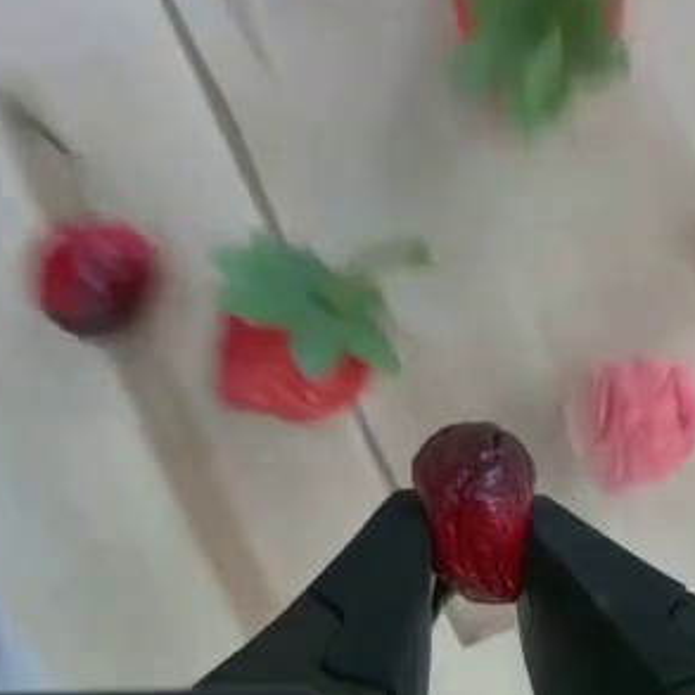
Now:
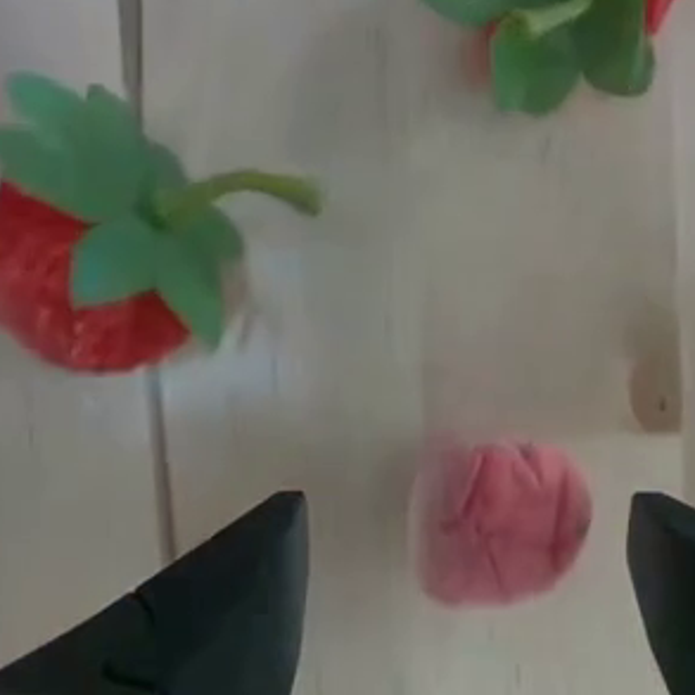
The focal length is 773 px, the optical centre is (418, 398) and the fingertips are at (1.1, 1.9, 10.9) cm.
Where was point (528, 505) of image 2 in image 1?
[652, 401]
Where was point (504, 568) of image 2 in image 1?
[651, 451]
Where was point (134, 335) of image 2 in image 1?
[342, 385]
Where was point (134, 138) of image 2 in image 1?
[287, 255]
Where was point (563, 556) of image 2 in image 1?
[690, 428]
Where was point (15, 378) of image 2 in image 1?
[274, 442]
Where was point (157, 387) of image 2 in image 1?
[360, 411]
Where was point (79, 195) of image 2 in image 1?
[277, 311]
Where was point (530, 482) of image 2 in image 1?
[647, 385]
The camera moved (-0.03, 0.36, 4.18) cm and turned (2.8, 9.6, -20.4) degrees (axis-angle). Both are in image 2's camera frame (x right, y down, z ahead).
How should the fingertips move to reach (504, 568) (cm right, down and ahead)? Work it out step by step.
Same point in image 1: (651, 451)
Lens distortion: small
Without the rotation = (651, 451) rotated by (-2.8, -9.6, 20.4) degrees = (481, 540)
Disparity in y = 540 − 568 = -28 px
Pixels from centre = 540 − 398 = 142 px
Depth = (focal length × move down − pixels from centre × move ahead) / disparity = (773 × 0.36 − 142 × 4.18) / (-28) = (278.28 − 593.56) / (-28) = -315.28 / (-28) = 11.3 cm
Right of the camera = (x − centre x) × depth / focal length = (504 − 418) × 11.3 / 773 = 1.3 cm
Down from the camera = (y − centre y) × depth / focal length = (568 − 398) × 11.3 / 773 = 2.5 cm
Offset = (right, down, depth) − fingertips = (1.3, 2.5, 11.3) − (1.1, 1.9, 10.9) = (0.2, 0.6, 0.4) cm
Between the fingers? yes
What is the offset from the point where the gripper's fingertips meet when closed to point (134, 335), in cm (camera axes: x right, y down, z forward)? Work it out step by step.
Same point in image 1: (342, 385)
Lens distortion: small
Without the rotation = (342, 385) rotated by (-2.8, -9.6, 20.4) degrees = (214, 372)
Disparity in x = 214 − 134 = 80 px
Pixels from centre = 214 − 418 = -204 px
Depth = (focal length × move right − pixels from centre × move ahead) / disparity = (773 × (-0.03) − (-204) × 4.18) / 80 = (-23.19 − (-852.72)) / 80 = 829.53 / 80 = 10.4 cm
Right of the camera = (x − centre x) × depth / focal length = (134 − 418) × 10.4 / 773 = -3.8 cm
Down from the camera = (y − centre y) × depth / focal length = (335 − 398) × 10.4 / 773 = -0.8 cm
Offset = (right, down, depth) − fingertips = (-3.8, -0.8, 10.4) − (1.1, 1.9, 10.9) = (-4.9, -2.7, -0.5) cm
Between the fingers? no
